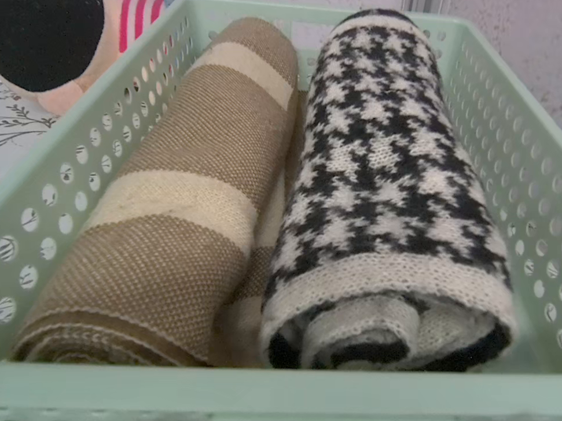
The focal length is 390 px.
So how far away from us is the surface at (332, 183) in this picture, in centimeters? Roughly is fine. The depth is 18 centimetres.
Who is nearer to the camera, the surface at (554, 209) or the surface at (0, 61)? The closer one is the surface at (554, 209).
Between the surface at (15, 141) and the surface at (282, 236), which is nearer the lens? The surface at (282, 236) sits closer.
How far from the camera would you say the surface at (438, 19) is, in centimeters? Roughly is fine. Roughly 34 centimetres.
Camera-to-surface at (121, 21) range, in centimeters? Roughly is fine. 36 centimetres.
